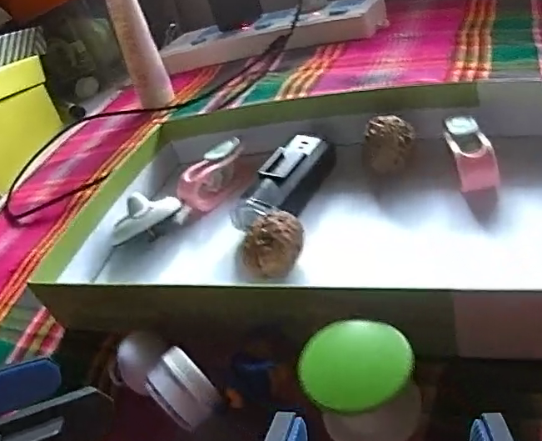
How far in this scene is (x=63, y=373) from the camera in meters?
0.233

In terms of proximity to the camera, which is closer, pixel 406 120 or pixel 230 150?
pixel 406 120

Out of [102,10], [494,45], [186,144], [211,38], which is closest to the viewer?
[186,144]

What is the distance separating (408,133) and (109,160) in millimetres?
267

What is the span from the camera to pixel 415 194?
0.239 meters

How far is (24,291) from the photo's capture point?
0.310 m

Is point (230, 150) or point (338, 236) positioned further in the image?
point (230, 150)

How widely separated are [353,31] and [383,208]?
274mm

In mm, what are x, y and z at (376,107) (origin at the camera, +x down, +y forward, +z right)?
(-63, 272, 55)

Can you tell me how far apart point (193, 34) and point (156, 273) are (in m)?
0.407

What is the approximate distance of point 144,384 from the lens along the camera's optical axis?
0.185 meters

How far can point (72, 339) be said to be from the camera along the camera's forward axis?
0.250 metres

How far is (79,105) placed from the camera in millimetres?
586

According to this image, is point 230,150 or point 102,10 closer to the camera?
point 230,150

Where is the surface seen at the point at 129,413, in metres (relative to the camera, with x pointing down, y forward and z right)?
(0.077, 0.197, -0.062)

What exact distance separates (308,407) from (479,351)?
0.063m

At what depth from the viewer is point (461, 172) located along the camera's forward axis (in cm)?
21.8

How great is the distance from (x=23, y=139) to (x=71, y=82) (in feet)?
0.556

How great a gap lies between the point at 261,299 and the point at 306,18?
0.378 m

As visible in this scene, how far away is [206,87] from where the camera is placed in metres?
0.484

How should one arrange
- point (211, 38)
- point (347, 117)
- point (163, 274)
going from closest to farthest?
point (163, 274) → point (347, 117) → point (211, 38)

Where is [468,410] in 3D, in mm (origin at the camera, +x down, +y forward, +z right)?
(60, 146, 62)

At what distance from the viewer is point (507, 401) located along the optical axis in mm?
143
